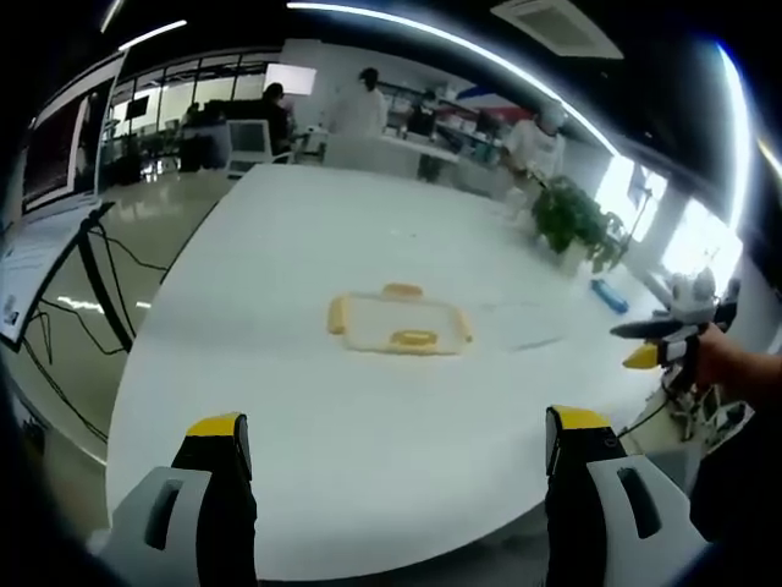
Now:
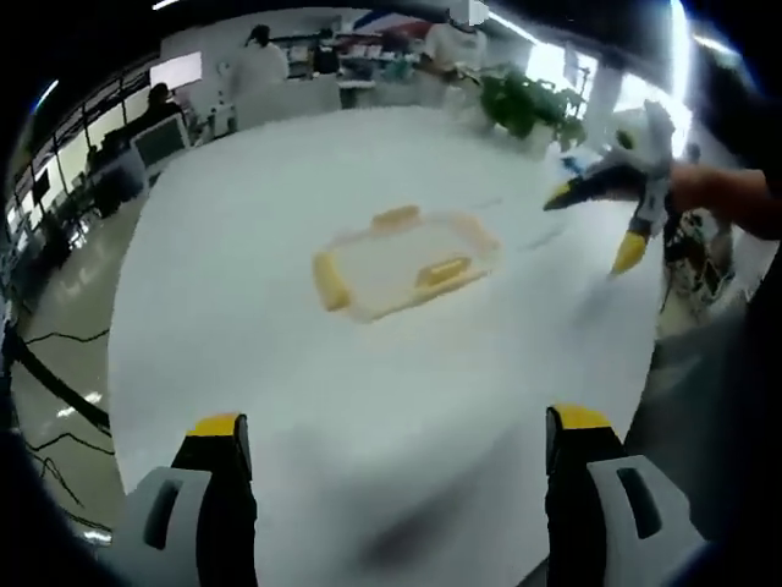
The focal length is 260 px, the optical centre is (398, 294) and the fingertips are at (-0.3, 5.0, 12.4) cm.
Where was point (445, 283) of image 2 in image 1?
[414, 347]
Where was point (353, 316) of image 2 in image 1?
[344, 342]
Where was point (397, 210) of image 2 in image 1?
[406, 286]
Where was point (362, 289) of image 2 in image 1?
[354, 329]
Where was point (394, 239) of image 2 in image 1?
[394, 304]
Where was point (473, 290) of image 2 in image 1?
[435, 361]
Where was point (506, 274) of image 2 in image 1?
[468, 360]
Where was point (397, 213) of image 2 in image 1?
[406, 288]
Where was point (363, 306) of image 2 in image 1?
[351, 340]
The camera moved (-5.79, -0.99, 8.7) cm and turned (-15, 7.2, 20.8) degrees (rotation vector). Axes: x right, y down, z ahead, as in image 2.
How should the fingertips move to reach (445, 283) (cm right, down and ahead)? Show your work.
Same point in image 1: (414, 347)
Lens distortion: small
With the camera's turn undone = (414, 347) rotated by (15, -7.2, -20.8) degrees = (387, 276)
Parallax in x = 387 - 445 = -58 px
Pixels from centre = 387 - 398 = -11 px
Depth = (focal length * move right - pixels from centre * move ahead) / parallax = (260 * (-5.79) - (-11) * 8.7) / (-58) = (-1505.4 - (-95.7)) / (-58) = -1409.7 / (-58) = 24.3 cm
Right of the camera = (x - centre x) * depth / focal length = (445 - 398) * 24.3 / 260 = 4.4 cm
Down from the camera = (y - centre y) * depth / focal length = (283 - 294) * 24.3 / 260 = -1.0 cm
Offset = (right, down, depth) - fingertips = (4.4, -1.0, 24.3) - (-0.3, 5.0, 12.4) = (4.7, -6.0, 11.9) cm
If I closed now, would that point be between the fingertips? no
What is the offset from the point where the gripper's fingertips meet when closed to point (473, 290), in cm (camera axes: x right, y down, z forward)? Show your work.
Same point in image 1: (435, 361)
Lens distortion: small
With the camera's turn undone = (435, 361) rotated by (15, -7.2, -20.8) degrees = (411, 282)
Parallax in x = 411 - 473 = -62 px
Pixels from centre = 411 - 398 = 13 px
Depth = (focal length * move right - pixels from centre * move ahead) / parallax = (260 * (-5.79) - 13 * 8.7) / (-62) = (-1505.4 - 113.1) / (-62) = -1618.5 / (-62) = 26.1 cm
Right of the camera ~ 7.8 cm
Down from the camera ~ -0.4 cm
Offset = (right, down, depth) - fingertips = (7.8, -0.4, 26.1) - (-0.3, 5.0, 12.4) = (8.1, -5.4, 13.7) cm
If I closed now, would that point be between the fingertips? no
